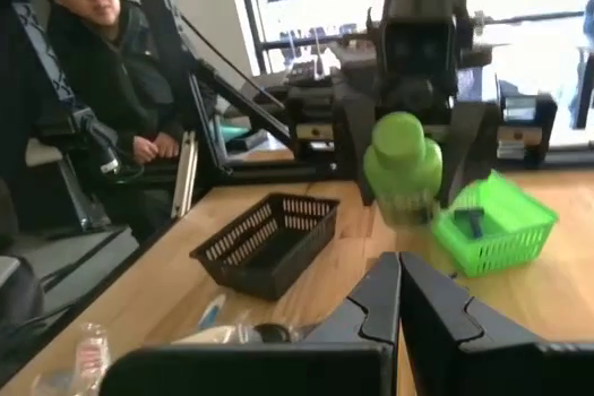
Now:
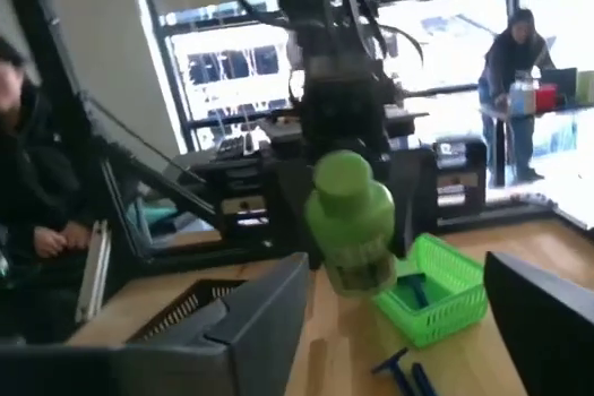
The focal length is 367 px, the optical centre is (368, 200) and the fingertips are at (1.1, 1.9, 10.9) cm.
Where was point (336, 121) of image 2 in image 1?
[408, 61]
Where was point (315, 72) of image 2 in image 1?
[393, 11]
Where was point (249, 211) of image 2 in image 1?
[319, 137]
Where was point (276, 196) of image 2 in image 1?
[343, 130]
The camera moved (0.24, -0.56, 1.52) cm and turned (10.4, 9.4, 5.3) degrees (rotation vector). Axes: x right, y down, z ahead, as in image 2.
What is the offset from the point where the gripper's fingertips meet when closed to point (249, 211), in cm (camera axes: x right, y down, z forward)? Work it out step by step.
Match in image 1: (319, 137)
Lens distortion: small
With the camera's turn undone = (319, 137) rotated by (-10.4, -9.4, -5.3) degrees = (254, 211)
Disparity in x = 254 − 249 = 5 px, too small to triangulate
Estimated depth ≈ 24.3 cm
Right of the camera = (x − centre x) × depth ÷ focal length = (249 − 368) × 24.3 ÷ 367 = -7.9 cm
Down from the camera = (y − centre y) × depth ÷ focal length = (211 − 200) × 24.3 ÷ 367 = 0.7 cm
From the fingertips = (right, down, depth) − fingertips = (-7.9, 0.7, 24.3) − (1.1, 1.9, 10.9) = (-9.0, -1.2, 13.4) cm
Would closing now pinch that exact spot? no
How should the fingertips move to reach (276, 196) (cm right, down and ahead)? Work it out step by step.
Match in image 1: (343, 130)
Lens distortion: small
With the camera's turn undone = (343, 130) rotated by (-10.4, -9.4, -5.3) degrees = (279, 202)
Disparity in y = 202 − 196 = 6 px, too small to triangulate
Estimated depth ≈ 22.5 cm
Right of the camera = (x − centre x) × depth ÷ focal length = (276 − 368) × 22.5 ÷ 367 = -5.6 cm
Down from the camera = (y − centre y) × depth ÷ focal length = (196 − 200) × 22.5 ÷ 367 = -0.2 cm
From the fingertips = (right, down, depth) − fingertips = (-5.6, -0.2, 22.5) − (1.1, 1.9, 10.9) = (-6.7, -2.1, 11.6) cm
Would closing now pinch that exact spot? no
